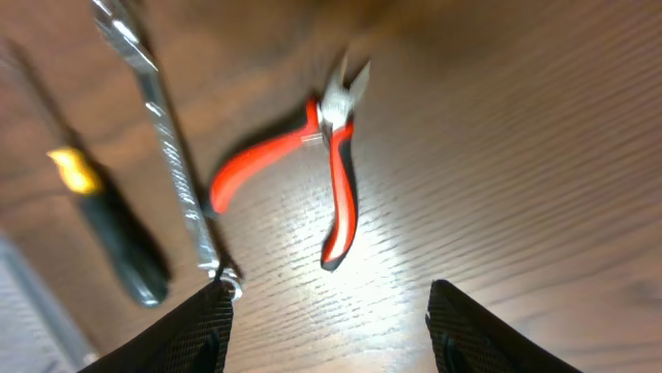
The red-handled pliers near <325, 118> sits 3.8in from the gripper's fingertips.
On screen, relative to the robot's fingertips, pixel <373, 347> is lower.
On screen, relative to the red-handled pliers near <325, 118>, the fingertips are lower.
